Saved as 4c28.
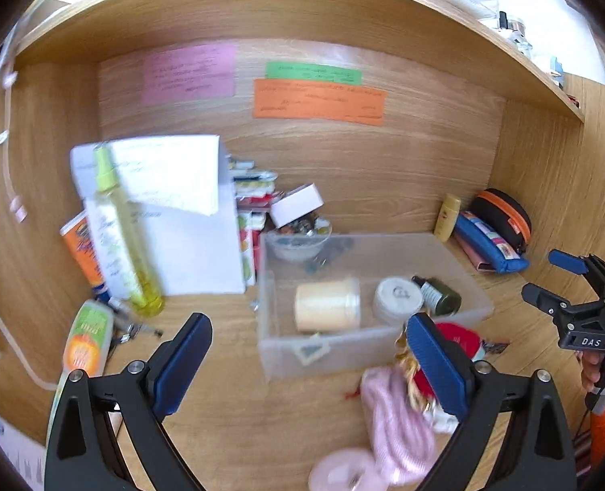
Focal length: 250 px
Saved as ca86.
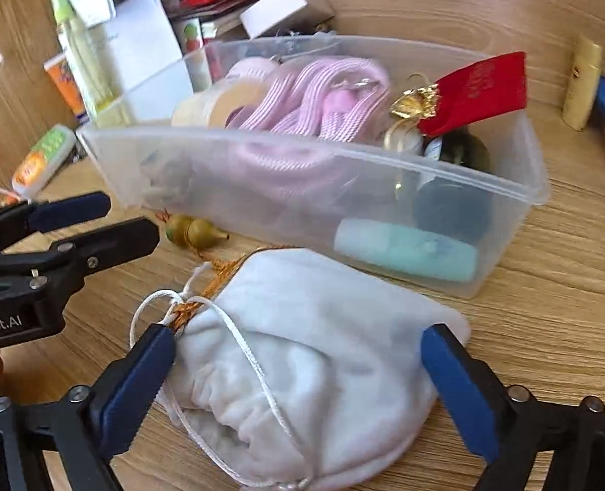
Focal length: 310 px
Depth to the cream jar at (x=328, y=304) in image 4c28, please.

24.1 cm

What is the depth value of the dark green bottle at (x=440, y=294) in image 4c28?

26.9 cm

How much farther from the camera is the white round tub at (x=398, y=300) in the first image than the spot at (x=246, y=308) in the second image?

17.4 cm

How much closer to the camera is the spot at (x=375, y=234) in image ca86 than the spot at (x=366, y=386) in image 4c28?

4.9 cm

